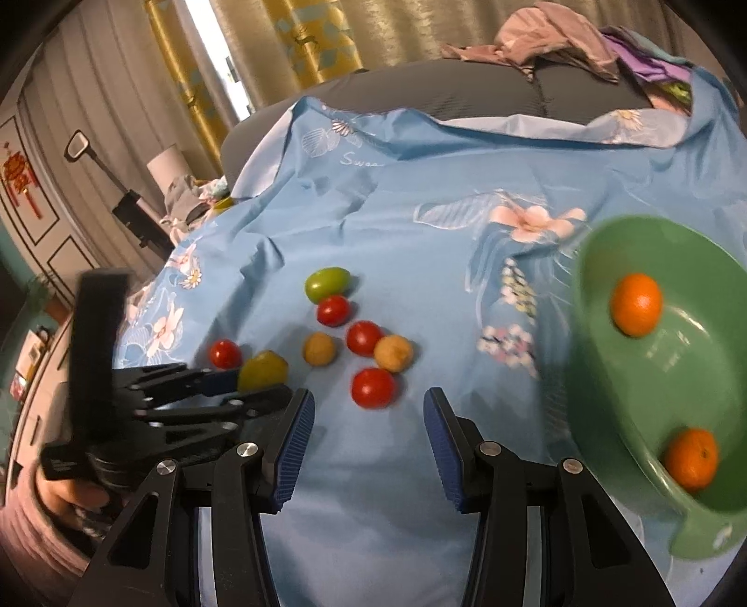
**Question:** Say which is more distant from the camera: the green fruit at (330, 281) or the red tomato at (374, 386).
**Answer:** the green fruit

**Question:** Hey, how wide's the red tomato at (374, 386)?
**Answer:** about 0.028 m

